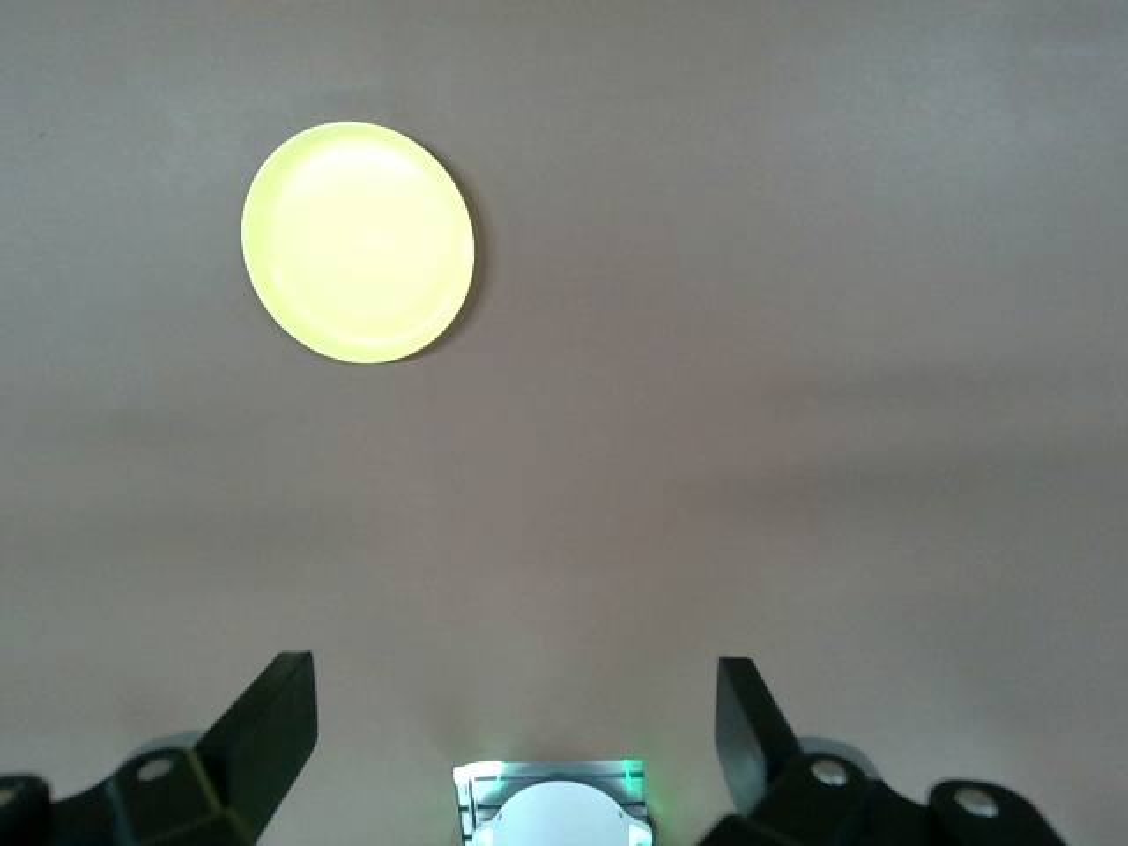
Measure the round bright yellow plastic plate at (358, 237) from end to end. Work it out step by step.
Real size ~ 18.6 cm
Edges: (357, 122), (357, 362)
Size in the image = 362 - 122 = 240 px
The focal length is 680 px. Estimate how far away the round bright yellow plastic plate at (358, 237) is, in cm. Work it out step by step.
Depth = focal length * real size / size in the image = 680 * 18.6 / 240 = 52.7 cm
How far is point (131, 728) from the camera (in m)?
0.698
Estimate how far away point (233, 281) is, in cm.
56.5
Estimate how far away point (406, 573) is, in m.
0.638
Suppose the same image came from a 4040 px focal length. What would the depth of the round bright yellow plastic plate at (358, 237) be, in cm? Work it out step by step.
Depth = focal length * real size / size in the image = 4040 * 18.6 / 240 = 313.1 cm
